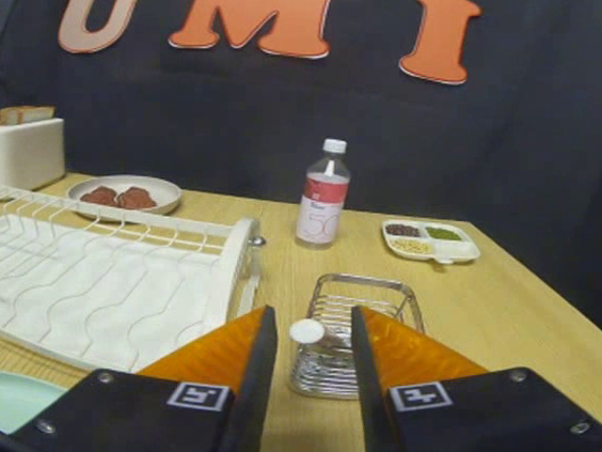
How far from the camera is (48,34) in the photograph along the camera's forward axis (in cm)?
55.7

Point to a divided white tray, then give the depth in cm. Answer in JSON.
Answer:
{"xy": [430, 240], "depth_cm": 58.3}

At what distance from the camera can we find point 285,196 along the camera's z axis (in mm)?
735

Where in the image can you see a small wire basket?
[337, 375]

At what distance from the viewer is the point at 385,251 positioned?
55.4 cm

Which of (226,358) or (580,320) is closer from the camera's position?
(226,358)

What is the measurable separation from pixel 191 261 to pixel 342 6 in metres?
0.61

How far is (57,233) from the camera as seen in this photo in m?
0.39

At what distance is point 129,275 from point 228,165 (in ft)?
1.35

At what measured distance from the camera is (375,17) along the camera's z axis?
573 millimetres

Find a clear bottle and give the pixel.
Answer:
[322,195]

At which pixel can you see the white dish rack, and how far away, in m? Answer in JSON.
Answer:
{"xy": [61, 274], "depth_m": 0.316}

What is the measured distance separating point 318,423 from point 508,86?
32.03 inches

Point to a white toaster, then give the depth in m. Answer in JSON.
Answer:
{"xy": [16, 152], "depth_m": 0.437}

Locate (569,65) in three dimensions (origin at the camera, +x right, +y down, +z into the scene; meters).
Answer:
(0.679, -0.438, 0.590)

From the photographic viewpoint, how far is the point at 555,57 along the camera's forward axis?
0.59 metres

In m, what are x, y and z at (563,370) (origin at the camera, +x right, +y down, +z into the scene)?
(0.299, 0.204, 0.285)

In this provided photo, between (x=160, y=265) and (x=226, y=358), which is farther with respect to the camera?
(x=160, y=265)

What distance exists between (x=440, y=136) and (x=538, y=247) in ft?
1.48

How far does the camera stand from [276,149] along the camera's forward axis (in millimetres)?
692

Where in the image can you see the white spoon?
[310,332]

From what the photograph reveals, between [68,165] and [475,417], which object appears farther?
[68,165]

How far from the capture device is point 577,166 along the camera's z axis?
0.63m
